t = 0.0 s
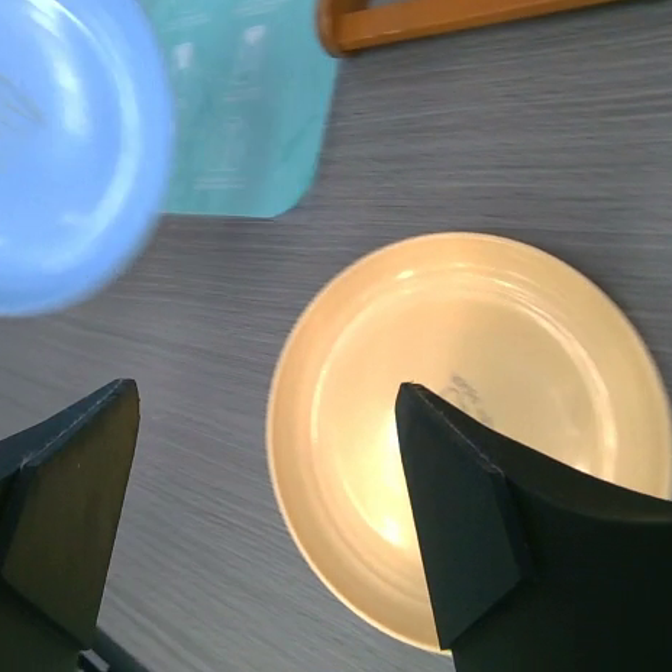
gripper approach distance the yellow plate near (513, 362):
8 cm
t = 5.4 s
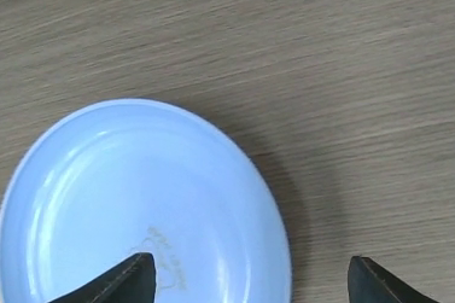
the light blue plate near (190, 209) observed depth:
28 cm
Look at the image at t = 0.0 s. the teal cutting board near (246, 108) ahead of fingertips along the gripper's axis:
31 cm
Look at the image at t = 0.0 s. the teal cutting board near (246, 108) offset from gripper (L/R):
left 2 cm
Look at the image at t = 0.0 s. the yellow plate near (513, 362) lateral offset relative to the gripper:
right 12 cm
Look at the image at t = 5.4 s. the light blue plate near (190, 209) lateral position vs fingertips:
left 4 cm
